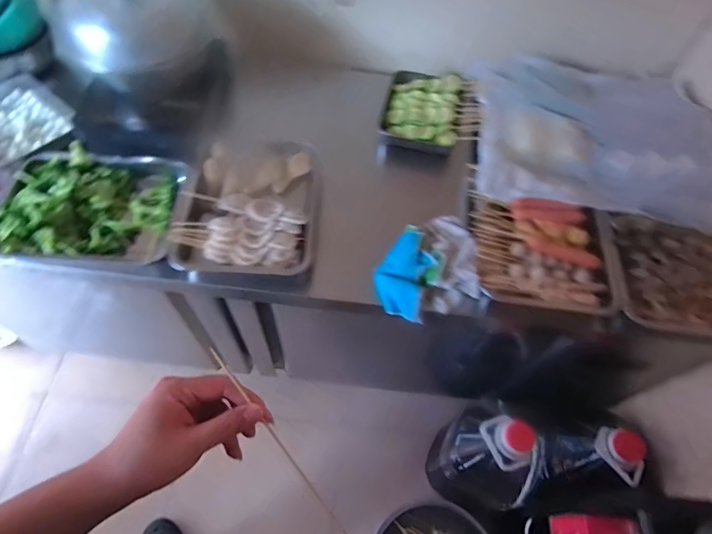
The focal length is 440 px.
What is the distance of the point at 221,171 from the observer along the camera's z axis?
0.948m

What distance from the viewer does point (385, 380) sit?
1463mm

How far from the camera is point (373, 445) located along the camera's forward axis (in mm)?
1433

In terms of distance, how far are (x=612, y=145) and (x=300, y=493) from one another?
134.0cm

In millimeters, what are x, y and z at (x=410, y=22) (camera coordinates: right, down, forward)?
(261, -1173, 2088)

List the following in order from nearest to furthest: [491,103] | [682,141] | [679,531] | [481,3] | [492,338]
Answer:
[679,531], [682,141], [491,103], [492,338], [481,3]

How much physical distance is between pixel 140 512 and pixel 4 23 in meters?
1.348

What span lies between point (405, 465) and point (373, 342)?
40.0cm

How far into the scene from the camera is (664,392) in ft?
3.649

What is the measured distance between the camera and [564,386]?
1158mm

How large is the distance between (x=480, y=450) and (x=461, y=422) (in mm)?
92

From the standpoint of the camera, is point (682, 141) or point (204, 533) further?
point (204, 533)

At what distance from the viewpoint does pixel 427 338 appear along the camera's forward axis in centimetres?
141.5

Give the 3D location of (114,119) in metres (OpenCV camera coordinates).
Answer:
(-0.555, -0.339, 1.002)

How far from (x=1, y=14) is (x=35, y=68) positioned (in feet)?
0.400

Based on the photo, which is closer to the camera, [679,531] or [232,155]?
[679,531]

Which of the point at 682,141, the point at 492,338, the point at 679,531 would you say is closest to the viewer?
the point at 679,531

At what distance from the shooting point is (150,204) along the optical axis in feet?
2.999

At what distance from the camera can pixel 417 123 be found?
3.396 ft

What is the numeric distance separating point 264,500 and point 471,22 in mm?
2247

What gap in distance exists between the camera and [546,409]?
1.184 m

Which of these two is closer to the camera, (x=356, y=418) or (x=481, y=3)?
(x=356, y=418)

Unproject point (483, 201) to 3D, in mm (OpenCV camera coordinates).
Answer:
(265, -136, 907)
